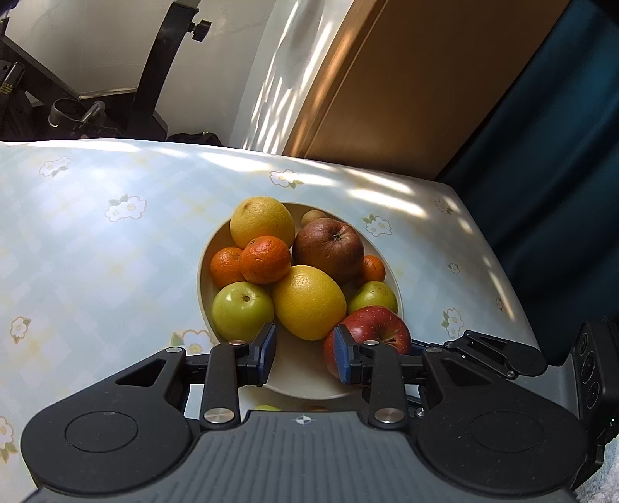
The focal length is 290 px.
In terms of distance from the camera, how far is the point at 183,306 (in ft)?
0.74

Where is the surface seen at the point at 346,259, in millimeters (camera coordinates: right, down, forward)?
(36, -2, 249)

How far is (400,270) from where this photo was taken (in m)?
0.35

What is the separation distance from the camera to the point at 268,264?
209 millimetres

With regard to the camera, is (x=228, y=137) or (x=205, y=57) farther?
(x=228, y=137)

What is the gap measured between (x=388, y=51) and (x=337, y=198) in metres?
0.22

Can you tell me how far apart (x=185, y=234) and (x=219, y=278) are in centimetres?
7.5

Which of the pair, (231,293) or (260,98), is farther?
(260,98)

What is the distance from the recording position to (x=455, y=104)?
39.4 cm

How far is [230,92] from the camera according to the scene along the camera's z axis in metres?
0.86

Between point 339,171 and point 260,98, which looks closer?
point 339,171

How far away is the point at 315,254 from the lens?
24.7 cm

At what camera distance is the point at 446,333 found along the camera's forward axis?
319mm

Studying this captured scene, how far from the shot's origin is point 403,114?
40.4cm

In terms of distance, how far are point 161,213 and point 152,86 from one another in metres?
0.47

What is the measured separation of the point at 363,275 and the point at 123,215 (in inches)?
9.73

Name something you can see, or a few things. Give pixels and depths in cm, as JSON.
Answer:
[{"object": "dull red apple", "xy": [329, 250], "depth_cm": 24.5}, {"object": "dark blue curtain", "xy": [542, 174], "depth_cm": 40.7}, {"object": "cream bowl", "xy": [203, 271], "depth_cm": 22.4}, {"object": "shiny red apple", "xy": [371, 329], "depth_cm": 20.3}]

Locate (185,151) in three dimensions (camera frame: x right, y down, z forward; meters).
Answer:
(-0.154, -0.141, 0.331)
